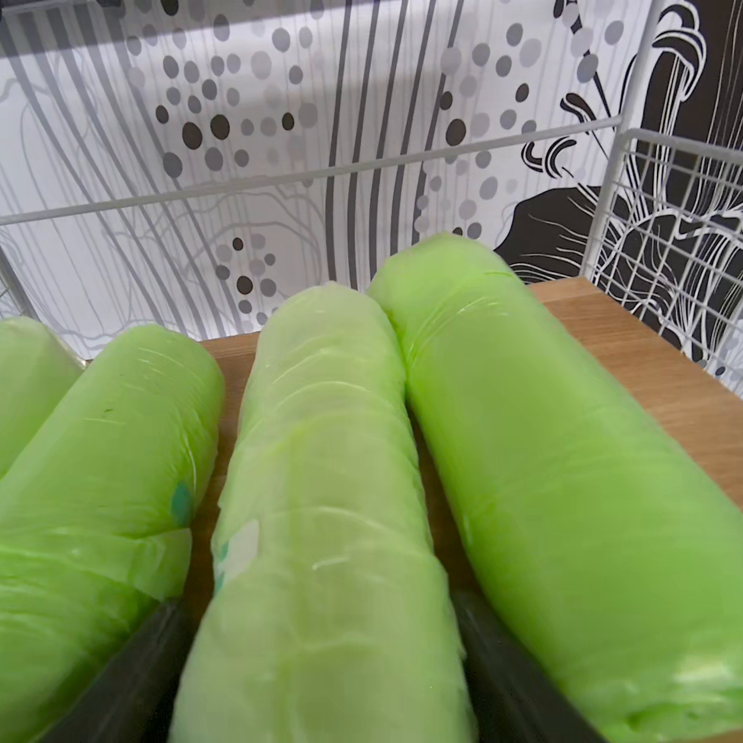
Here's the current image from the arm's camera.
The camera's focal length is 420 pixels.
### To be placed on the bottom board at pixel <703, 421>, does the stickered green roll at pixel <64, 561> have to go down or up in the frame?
Up

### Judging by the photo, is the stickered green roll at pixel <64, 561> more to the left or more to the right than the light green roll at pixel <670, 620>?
Left

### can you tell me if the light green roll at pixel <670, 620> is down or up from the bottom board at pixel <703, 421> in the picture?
Down

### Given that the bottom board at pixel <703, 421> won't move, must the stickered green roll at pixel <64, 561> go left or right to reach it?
Right

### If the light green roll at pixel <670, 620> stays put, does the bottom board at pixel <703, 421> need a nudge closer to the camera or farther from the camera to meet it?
Closer

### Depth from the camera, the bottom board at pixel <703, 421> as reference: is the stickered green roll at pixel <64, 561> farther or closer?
Closer

